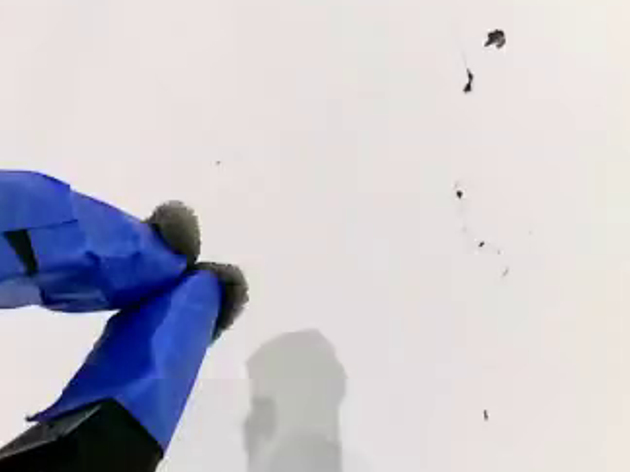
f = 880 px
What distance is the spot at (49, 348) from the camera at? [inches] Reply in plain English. It's 8.1 inches away.
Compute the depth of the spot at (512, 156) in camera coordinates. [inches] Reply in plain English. Roughly 5.9 inches from the viewpoint.
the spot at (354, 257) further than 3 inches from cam Yes.
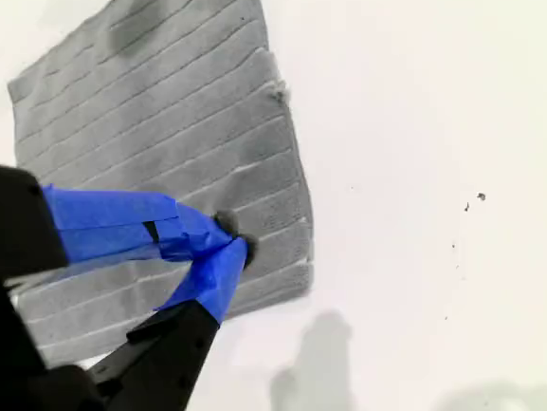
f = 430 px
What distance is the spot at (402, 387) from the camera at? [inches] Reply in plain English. It's 8.8 inches away.
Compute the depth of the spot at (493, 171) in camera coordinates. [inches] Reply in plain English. Roughly 8.6 inches from the viewpoint.
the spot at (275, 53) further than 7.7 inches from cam Yes.
